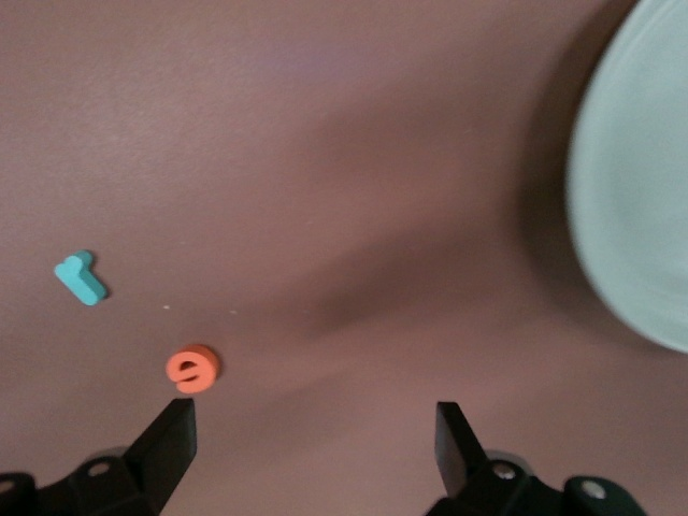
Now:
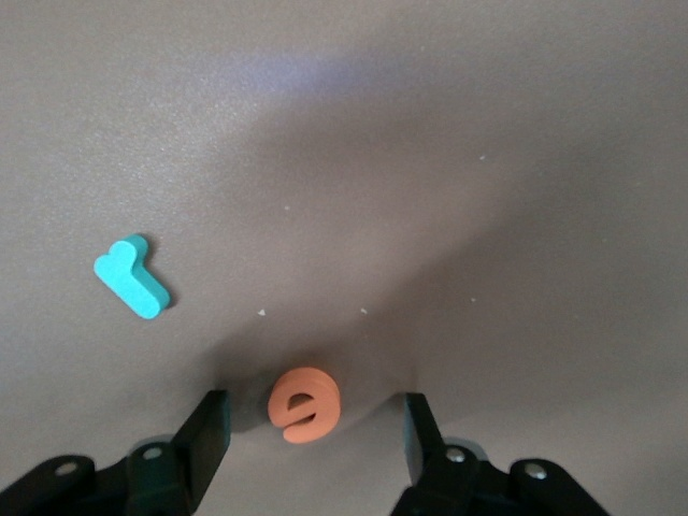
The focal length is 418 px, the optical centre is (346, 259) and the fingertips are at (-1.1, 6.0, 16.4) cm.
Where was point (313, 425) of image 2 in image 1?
[197, 382]
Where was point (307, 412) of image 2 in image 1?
[192, 373]
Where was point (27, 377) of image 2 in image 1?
[8, 334]
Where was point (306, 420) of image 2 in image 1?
[193, 379]
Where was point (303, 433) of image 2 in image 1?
[191, 387]
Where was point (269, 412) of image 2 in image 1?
[167, 371]
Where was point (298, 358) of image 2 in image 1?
[189, 338]
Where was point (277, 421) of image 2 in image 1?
[173, 378]
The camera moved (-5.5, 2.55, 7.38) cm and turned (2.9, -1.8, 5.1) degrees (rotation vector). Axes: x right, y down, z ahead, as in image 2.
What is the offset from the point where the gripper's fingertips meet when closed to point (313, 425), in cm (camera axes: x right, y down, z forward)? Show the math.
In image 1: (197, 382)
Lens distortion: small
With the camera's turn undone = (197, 382) rotated by (-2.9, 1.8, -5.1) degrees = (222, 416)
Parallax in x = 222 - 313 = -91 px
Pixels from centre = 222 - 346 = -124 px
Depth = (focal length · move right - pixels from centre · move ahead) / parallax = (418 · (-5.5) - (-124) · 7.38) / (-91) = (-2299 - (-915.12)) / (-91) = -1383.88 / (-91) = 15.2 cm
Right of the camera = (x - centre x) · depth / focal length = (313 - 346) · 15.2 / 418 = -1.2 cm
Down from the camera = (y - centre y) · depth / focal length = (425 - 259) · 15.2 / 418 = 6.0 cm
Offset = (right, down, depth) - fingertips = (-1.2, 6.0, 15.2) - (-1.1, 6.0, 16.4) = (-0.1, 0.0, -1.2) cm
Between the fingers? yes
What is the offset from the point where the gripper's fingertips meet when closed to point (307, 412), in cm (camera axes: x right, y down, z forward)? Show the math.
In image 1: (192, 373)
Lens distortion: small
With the camera's turn undone = (192, 373) rotated by (-2.9, 1.8, -5.1) degrees = (216, 408)
Parallax in x = 216 - 307 = -91 px
Pixels from centre = 216 - 346 = -130 px
Depth = (focal length · move right - pixels from centre · move ahead) / parallax = (418 · (-5.5) - (-130) · 7.38) / (-91) = (-2299 - (-959.4)) / (-91) = -1339.6 / (-91) = 14.7 cm
Right of the camera = (x - centre x) · depth / focal length = (307 - 346) · 14.7 / 418 = -1.4 cm
Down from the camera = (y - centre y) · depth / focal length = (412 - 259) · 14.7 / 418 = 5.4 cm
Offset = (right, down, depth) - fingertips = (-1.4, 5.4, 14.7) - (-1.1, 6.0, 16.4) = (-0.3, -0.6, -1.7) cm
Between the fingers? yes
